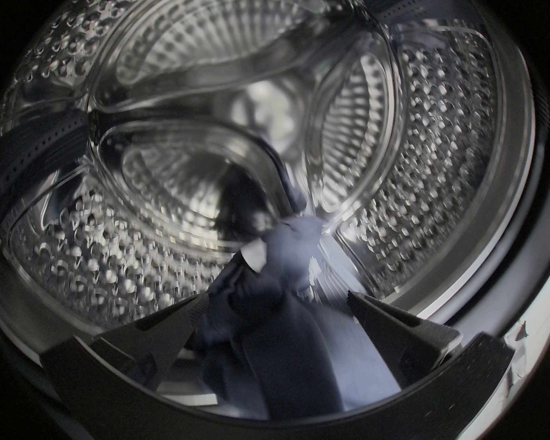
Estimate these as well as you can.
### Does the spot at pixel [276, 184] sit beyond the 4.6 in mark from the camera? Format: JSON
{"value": true}

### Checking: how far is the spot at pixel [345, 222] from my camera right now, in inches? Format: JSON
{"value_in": 12.1}

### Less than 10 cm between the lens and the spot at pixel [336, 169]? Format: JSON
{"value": false}

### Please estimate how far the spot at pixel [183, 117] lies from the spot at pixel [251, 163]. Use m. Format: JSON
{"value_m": 0.111}

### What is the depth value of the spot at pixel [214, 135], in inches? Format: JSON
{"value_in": 6.7}

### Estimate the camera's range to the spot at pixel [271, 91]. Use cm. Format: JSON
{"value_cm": 14.6}

